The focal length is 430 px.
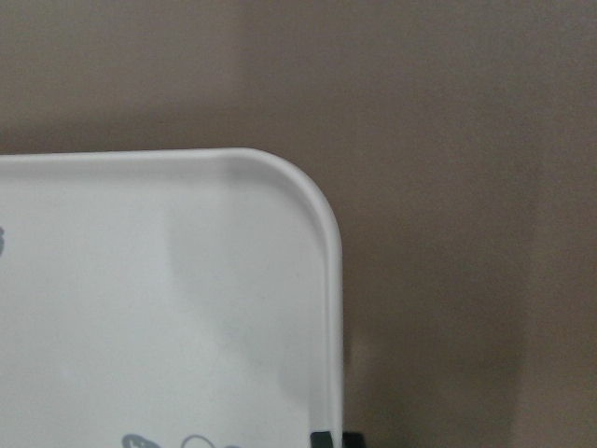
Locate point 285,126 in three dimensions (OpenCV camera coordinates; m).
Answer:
(-0.006, -0.043, 0.191)

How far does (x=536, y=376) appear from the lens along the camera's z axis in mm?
169

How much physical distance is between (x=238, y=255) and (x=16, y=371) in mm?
141

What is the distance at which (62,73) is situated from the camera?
233 mm

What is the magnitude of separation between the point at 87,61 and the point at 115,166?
62mm

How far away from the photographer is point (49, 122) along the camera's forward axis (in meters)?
0.240

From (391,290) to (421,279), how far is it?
1.3cm

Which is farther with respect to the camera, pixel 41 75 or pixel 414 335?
pixel 41 75

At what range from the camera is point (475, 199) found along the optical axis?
0.168 meters

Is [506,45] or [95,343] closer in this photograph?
[506,45]

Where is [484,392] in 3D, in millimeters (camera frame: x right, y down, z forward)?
(76, 69, 176)

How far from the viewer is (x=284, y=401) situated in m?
0.191

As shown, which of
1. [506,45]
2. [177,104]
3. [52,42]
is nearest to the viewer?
[506,45]

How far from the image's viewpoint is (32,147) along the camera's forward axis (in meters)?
0.247

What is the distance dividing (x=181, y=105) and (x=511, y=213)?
6.09 inches

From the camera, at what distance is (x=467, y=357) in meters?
0.177

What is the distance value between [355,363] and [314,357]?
0.020m

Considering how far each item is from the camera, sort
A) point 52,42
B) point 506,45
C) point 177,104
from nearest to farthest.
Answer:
point 506,45, point 177,104, point 52,42

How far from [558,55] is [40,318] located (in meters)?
0.260

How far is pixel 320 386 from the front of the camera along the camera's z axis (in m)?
0.185

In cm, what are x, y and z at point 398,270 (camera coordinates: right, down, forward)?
(4.2, 2.0, 18.2)

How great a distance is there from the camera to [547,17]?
6.02 inches

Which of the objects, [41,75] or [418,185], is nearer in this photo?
[418,185]
